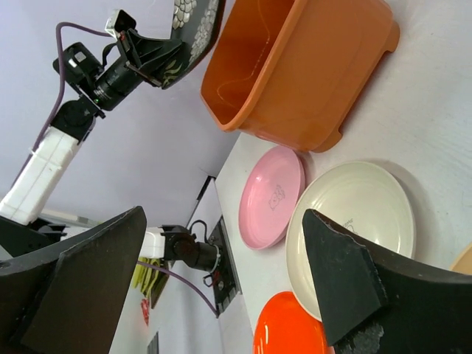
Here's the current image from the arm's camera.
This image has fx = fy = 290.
sideways move to the orange-red plate @ (x=285, y=330)	right 8cm
hand lateral shift for the bin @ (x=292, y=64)	right 7cm
side shift to align with the cream plate @ (x=358, y=195)	right 16cm
fingertips to the bin along approach axis	26cm
